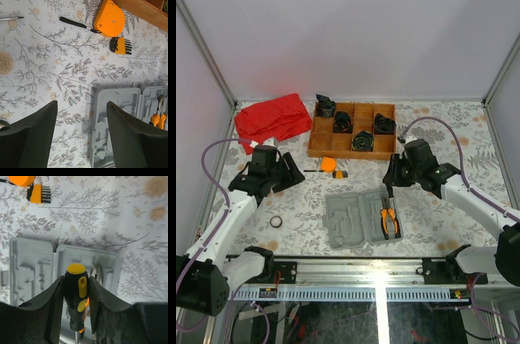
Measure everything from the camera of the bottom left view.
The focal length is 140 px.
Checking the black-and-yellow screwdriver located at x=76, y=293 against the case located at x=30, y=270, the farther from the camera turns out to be the case.
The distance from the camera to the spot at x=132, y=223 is 22.7cm.
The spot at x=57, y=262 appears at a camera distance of 26.8cm.
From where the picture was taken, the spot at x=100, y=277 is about 23.8cm away.
